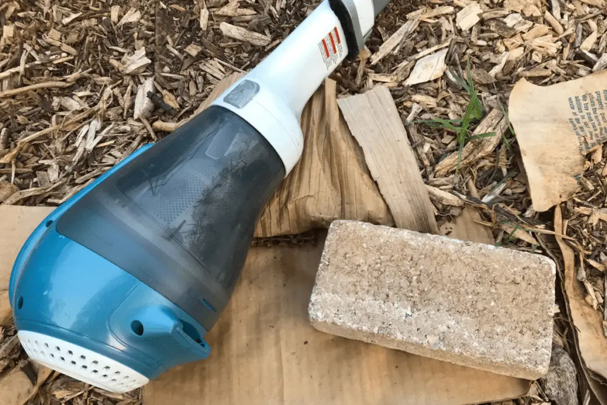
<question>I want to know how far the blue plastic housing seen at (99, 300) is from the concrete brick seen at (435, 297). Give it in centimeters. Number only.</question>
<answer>27.3</answer>
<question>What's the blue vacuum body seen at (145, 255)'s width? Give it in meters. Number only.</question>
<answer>0.147</answer>
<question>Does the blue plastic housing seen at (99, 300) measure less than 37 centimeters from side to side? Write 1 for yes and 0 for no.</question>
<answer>1</answer>
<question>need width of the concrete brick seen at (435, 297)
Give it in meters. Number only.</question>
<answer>0.103</answer>
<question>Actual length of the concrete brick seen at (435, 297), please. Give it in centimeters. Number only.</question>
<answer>20.5</answer>
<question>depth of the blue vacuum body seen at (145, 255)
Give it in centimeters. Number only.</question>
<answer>44.6</answer>
